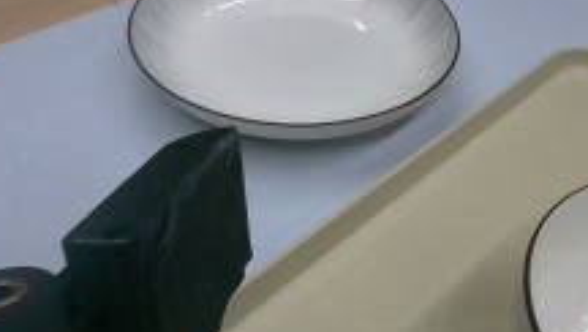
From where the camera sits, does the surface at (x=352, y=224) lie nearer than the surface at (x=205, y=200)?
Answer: nope
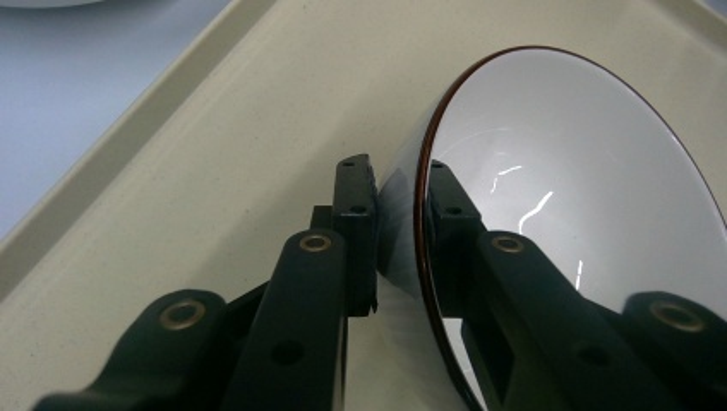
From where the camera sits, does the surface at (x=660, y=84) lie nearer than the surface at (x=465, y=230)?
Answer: nope
